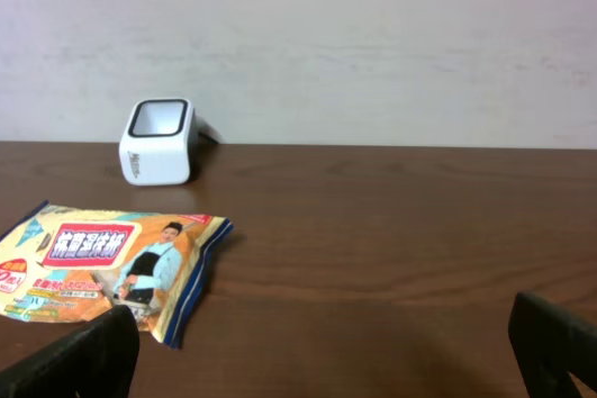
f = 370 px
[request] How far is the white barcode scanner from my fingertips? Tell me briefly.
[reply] The gap is 43.9 cm.
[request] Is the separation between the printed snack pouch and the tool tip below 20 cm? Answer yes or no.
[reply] no
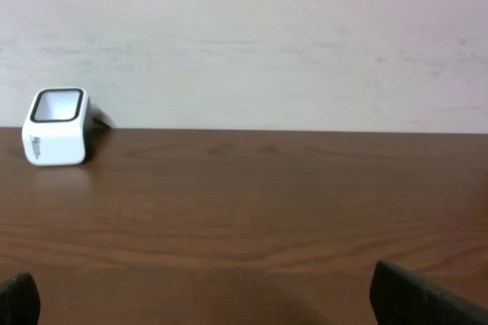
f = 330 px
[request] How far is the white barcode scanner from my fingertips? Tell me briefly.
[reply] The gap is 44.5 cm.
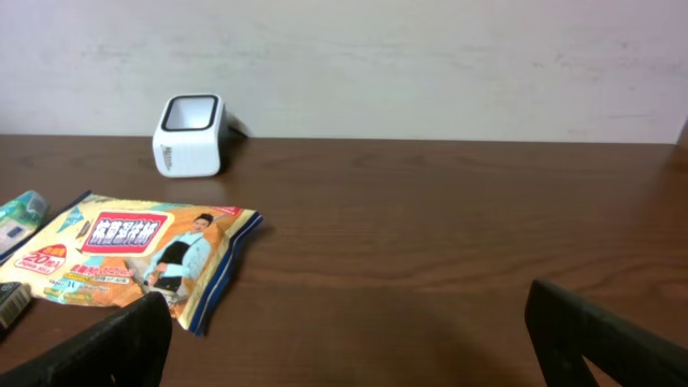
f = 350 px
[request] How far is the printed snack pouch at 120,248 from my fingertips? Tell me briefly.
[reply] The gap is 29.1 cm.
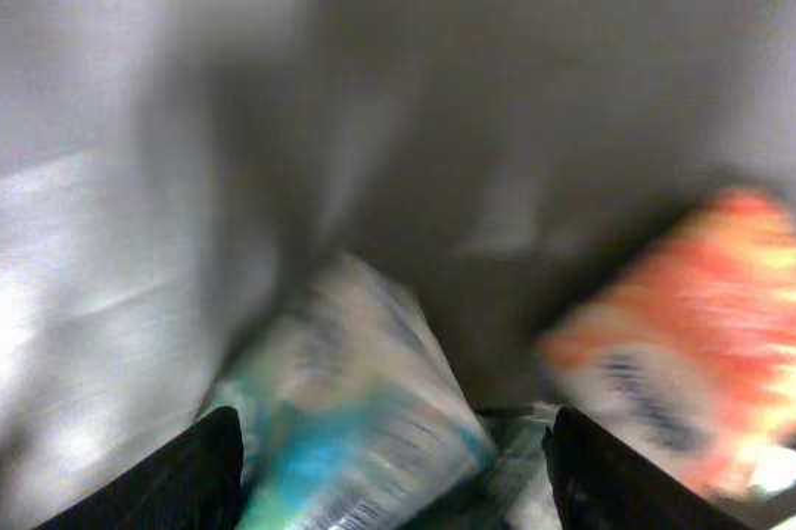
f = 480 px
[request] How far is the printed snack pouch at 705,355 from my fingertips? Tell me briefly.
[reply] The gap is 8.5 cm.
